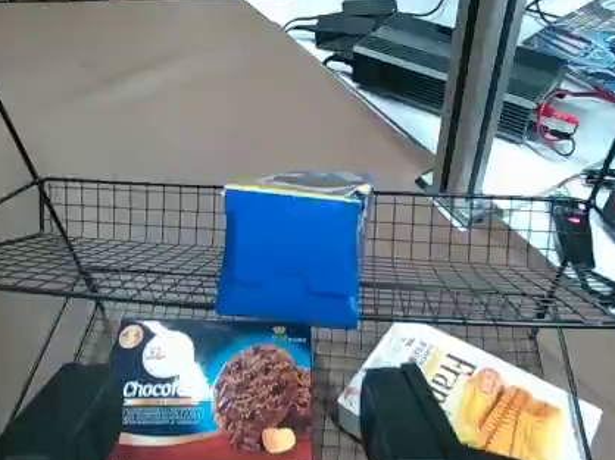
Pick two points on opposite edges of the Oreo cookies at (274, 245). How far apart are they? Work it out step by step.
Actual span ~ 5.4 cm
Endpoints: (225, 241), (361, 253)
Span in the image = sqrt((361 - 225)**2 + (253 - 241)**2) = 137 px
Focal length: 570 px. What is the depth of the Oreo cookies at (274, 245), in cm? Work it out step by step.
Depth = focal length * actual span / span in the image = 570 * 5.4 / 137 = 22.5 cm
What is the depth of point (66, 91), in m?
0.83
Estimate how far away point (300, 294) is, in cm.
22.5
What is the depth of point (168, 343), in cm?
44.4
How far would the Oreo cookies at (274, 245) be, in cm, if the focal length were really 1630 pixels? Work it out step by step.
Depth = focal length * actual span / span in the image = 1630 * 5.4 / 137 = 64.2 cm
